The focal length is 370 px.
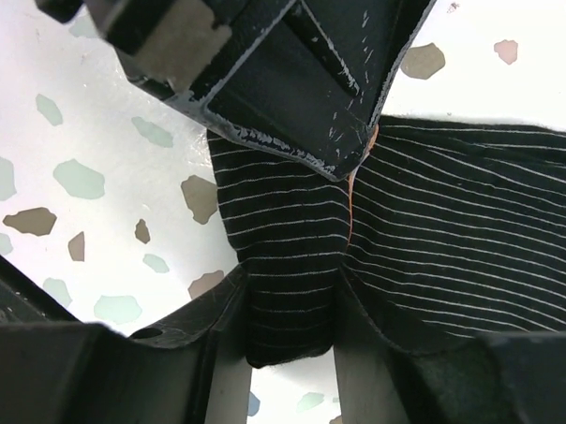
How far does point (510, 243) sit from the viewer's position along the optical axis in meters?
0.150

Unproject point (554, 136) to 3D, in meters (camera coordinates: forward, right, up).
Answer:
(0.138, 0.105, 0.029)

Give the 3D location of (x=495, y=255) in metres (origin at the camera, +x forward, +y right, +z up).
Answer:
(0.151, 0.089, -0.018)

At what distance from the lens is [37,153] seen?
142mm

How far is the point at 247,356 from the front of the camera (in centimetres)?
10.7

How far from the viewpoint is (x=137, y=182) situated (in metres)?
0.146

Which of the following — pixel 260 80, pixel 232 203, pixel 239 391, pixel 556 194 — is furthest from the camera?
pixel 556 194

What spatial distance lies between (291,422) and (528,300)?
0.418 ft

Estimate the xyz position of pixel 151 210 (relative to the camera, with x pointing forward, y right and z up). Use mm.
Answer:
(149, -53, 1)

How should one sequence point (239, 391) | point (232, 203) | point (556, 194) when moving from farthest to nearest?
point (556, 194)
point (232, 203)
point (239, 391)

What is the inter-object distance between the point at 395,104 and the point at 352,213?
45 mm

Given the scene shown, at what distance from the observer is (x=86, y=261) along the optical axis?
0.156 meters

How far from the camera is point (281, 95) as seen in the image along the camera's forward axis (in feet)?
0.261

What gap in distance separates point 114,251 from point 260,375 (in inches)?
3.48

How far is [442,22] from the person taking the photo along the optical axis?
12.8cm

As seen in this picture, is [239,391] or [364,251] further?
[364,251]

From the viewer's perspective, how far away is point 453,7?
0.416 feet

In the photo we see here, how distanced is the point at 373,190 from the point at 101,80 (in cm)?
10.8

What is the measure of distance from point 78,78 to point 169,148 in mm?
39

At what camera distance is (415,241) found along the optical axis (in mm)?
148

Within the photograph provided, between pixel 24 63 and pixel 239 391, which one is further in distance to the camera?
pixel 24 63

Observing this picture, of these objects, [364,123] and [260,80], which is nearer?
[260,80]
